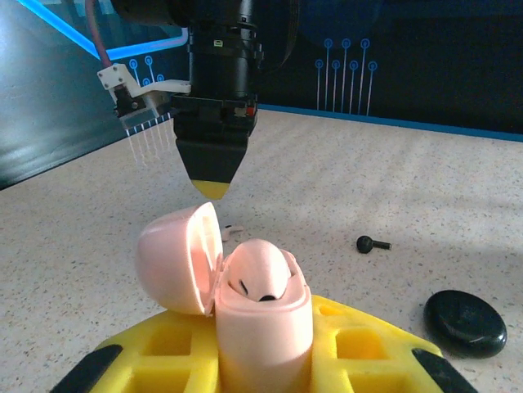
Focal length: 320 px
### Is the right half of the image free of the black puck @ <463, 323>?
no

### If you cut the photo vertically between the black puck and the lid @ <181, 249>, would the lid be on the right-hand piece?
no

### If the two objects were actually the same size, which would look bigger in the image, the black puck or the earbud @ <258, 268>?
the earbud

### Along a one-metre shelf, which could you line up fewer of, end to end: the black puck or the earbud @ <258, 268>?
the black puck

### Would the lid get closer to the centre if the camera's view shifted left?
yes

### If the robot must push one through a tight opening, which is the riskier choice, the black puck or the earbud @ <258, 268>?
the black puck

